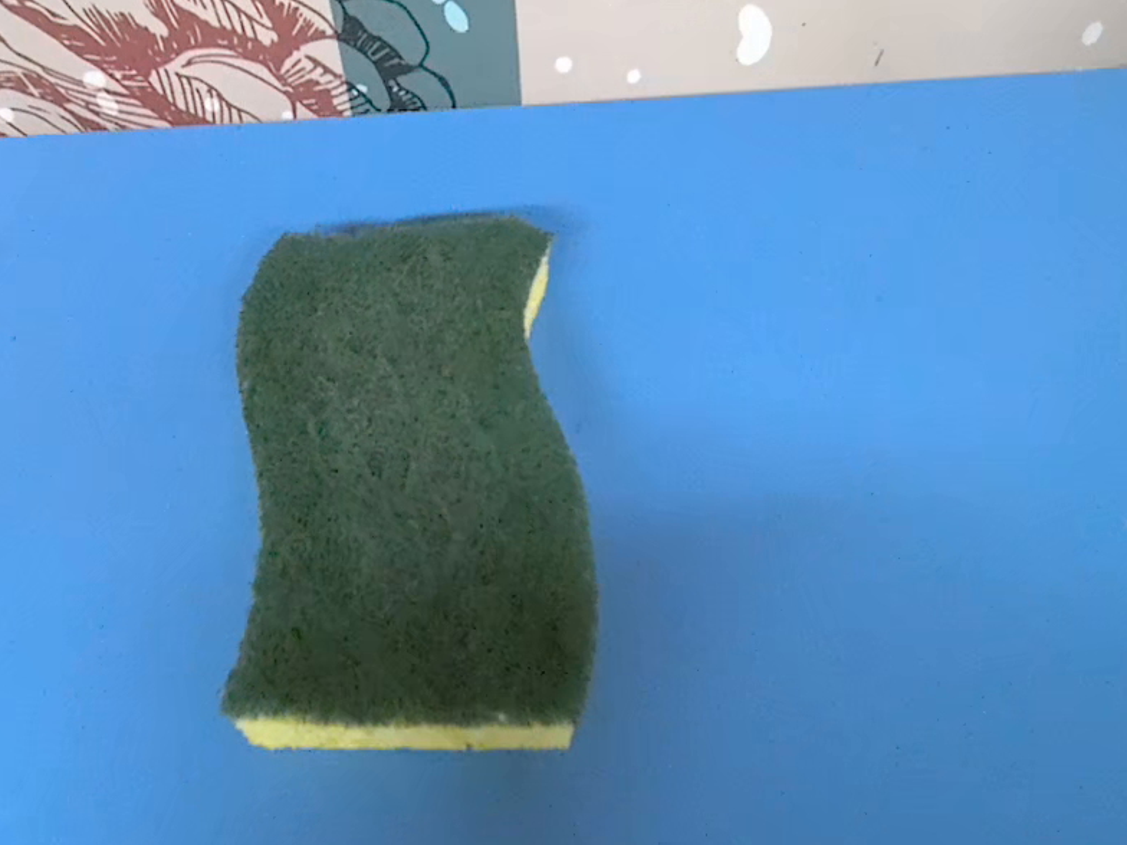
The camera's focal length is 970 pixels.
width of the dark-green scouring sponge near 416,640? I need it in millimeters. Looks like 66 millimeters.
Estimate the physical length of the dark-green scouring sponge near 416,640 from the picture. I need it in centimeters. close to 11.1 centimeters
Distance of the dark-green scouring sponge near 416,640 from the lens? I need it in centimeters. Depth: 18.2 centimeters.
